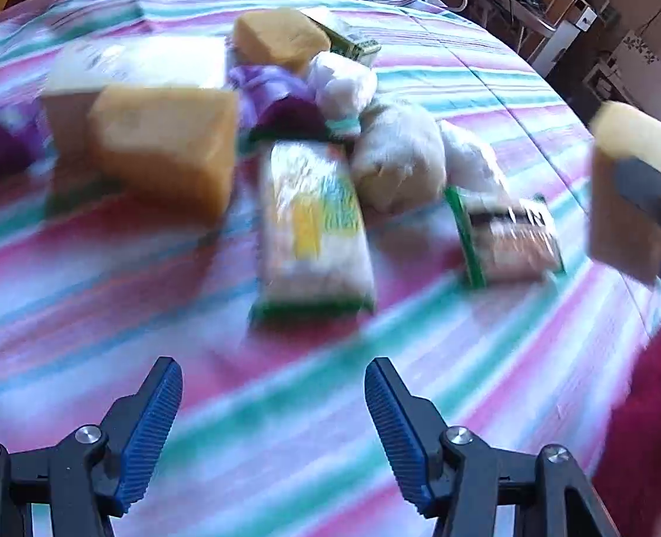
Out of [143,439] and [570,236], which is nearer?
[143,439]

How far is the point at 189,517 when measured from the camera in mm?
110

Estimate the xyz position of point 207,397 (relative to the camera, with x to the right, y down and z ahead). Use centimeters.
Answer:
(-4.9, 5.4, 13.6)

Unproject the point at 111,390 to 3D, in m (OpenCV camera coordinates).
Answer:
(-0.088, 0.051, 0.122)

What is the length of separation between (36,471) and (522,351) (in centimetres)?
24.1

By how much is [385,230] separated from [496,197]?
0.080 metres

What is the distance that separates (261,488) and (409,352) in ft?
0.315

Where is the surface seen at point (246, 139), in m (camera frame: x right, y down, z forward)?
(-0.049, -0.078, 0.203)

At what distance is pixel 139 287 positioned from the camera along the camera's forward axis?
146 mm

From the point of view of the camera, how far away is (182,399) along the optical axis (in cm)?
13.2

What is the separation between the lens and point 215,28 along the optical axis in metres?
0.247

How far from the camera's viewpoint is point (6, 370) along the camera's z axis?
0.105 m

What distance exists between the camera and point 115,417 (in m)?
0.074

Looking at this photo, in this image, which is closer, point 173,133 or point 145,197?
point 173,133

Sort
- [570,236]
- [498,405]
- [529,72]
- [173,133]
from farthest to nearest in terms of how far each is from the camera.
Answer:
[529,72] > [570,236] > [498,405] > [173,133]

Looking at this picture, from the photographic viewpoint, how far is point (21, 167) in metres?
0.142

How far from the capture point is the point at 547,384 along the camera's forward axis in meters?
0.199

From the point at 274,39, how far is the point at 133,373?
0.737 feet

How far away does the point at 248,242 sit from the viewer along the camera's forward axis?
0.571 feet

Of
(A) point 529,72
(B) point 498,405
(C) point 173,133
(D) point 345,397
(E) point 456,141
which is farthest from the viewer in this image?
(A) point 529,72

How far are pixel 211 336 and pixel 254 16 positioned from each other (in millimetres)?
228

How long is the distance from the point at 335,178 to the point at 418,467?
0.481 feet

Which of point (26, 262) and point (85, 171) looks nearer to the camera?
point (26, 262)
